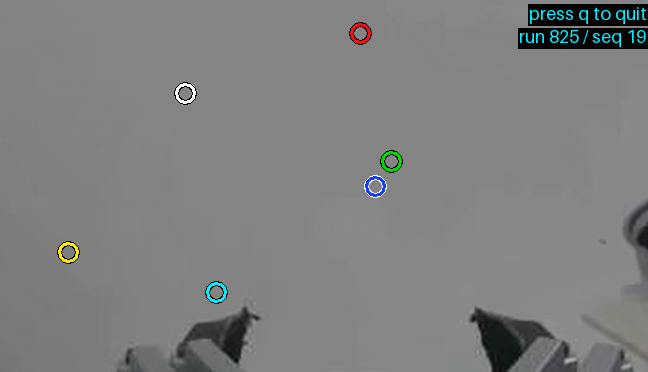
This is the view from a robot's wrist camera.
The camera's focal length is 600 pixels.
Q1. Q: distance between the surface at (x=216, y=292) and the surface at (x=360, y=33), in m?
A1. About 0.31 m

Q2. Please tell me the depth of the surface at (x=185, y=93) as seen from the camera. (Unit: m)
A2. About 0.62 m

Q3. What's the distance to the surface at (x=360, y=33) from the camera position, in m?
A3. About 0.62 m

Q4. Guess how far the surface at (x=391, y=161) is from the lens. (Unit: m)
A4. About 0.64 m

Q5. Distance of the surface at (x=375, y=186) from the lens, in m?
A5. About 0.64 m

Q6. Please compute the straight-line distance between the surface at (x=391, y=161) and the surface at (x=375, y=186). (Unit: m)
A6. About 0.03 m

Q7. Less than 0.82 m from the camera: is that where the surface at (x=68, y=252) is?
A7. Yes

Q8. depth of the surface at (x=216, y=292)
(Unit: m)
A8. About 0.65 m

